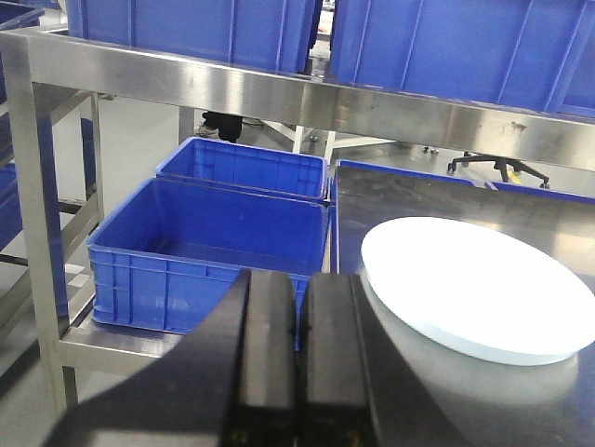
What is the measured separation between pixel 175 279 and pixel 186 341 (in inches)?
32.13

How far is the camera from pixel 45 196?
71.5cm

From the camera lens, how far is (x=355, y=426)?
0.229 feet

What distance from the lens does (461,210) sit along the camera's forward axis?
0.512 metres

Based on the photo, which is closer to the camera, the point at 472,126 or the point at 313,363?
the point at 313,363

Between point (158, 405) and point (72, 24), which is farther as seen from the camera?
point (72, 24)

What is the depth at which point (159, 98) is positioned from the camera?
614 mm

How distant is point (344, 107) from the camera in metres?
0.601

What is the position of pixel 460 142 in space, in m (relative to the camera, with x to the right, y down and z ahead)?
(0.236, -0.079, 0.612)

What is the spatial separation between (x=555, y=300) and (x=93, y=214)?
63.24 inches

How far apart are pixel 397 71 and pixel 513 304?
0.374 metres

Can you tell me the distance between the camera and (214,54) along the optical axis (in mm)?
622

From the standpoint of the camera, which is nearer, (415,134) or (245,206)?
(415,134)

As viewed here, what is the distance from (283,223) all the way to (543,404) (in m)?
0.937

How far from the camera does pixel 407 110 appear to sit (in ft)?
1.965

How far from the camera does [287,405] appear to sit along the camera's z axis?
7.5 centimetres

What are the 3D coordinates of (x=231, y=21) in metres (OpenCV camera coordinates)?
(-0.070, -0.238, 0.605)

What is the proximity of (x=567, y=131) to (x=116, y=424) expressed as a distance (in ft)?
2.248

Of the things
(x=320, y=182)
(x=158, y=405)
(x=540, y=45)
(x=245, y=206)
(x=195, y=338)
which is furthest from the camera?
(x=320, y=182)

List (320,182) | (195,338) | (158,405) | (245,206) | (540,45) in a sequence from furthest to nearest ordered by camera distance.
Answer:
1. (320,182)
2. (245,206)
3. (540,45)
4. (195,338)
5. (158,405)

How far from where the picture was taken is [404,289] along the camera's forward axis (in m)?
0.337

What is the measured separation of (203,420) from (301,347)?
3.2 centimetres

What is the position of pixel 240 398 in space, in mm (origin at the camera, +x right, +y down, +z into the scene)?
(-7, 31, 74)
